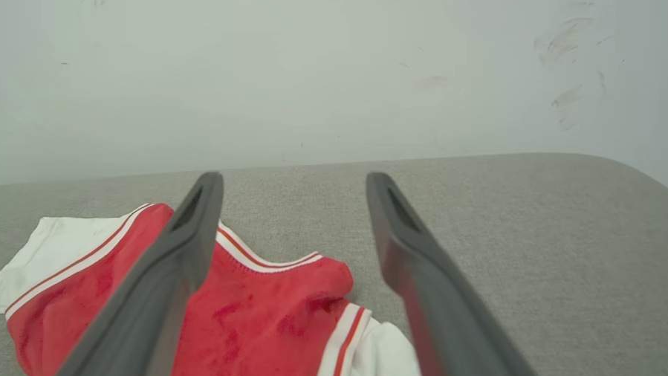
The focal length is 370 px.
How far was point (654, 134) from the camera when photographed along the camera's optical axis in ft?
2.122

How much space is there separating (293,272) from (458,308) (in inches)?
8.91

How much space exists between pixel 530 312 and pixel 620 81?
20.86 inches

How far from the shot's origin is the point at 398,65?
593mm

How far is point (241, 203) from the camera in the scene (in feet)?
1.320

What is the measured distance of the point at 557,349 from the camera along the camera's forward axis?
0.804 feet

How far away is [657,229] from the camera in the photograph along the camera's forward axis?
34.5 cm

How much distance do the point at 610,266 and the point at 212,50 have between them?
581mm

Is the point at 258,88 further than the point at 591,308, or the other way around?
the point at 258,88

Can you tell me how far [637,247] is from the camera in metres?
0.325

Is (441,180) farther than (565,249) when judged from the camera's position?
Yes

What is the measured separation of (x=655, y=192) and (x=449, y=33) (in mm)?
333

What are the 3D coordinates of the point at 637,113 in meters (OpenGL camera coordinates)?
(0.499, 0.124, -0.630)

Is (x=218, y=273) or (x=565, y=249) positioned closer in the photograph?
(x=218, y=273)

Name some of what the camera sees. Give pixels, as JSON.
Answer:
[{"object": "garment", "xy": [262, 322]}]

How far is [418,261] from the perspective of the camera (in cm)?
8.1

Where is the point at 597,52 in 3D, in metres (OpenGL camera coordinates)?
(0.407, 0.211, -0.583)

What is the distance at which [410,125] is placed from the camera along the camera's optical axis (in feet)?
2.109
